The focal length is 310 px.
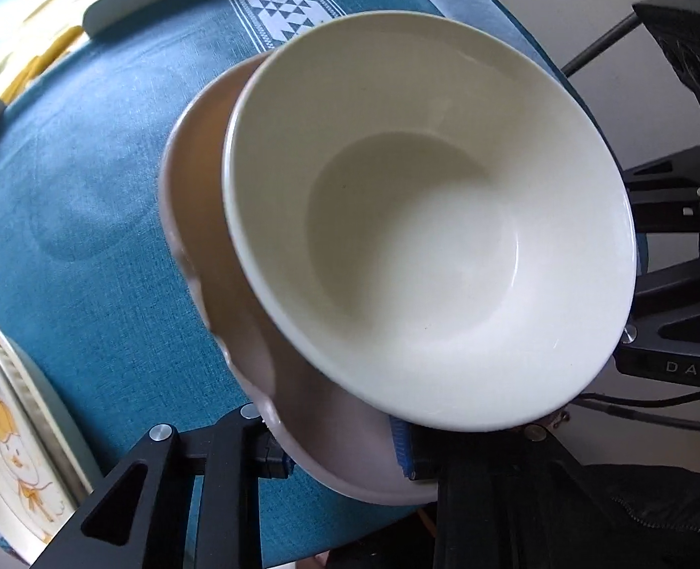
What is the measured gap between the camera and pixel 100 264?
0.12 m

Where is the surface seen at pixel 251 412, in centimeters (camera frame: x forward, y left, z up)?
(8.1, 2.8, -3.7)

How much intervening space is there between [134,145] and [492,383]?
191 millimetres

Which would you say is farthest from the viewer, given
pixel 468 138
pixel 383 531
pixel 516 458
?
pixel 383 531

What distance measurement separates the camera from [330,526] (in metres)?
0.12

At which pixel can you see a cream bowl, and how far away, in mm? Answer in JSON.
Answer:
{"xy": [424, 218], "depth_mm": 110}

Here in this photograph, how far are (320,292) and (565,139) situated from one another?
0.334 feet

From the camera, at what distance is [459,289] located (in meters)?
0.11

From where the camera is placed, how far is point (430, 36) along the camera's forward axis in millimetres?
73

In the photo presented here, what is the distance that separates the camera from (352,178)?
106mm

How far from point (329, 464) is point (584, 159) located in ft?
0.41

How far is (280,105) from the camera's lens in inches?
2.71

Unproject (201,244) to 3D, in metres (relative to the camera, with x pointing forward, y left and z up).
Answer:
(0.075, 0.039, 0.010)

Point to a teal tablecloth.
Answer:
(73, 179)

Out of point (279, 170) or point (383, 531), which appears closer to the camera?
point (279, 170)

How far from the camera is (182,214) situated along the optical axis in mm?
71

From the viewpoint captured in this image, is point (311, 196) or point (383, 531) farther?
point (383, 531)

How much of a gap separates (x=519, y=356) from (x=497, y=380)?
0.57 inches

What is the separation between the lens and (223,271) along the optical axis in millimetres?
78
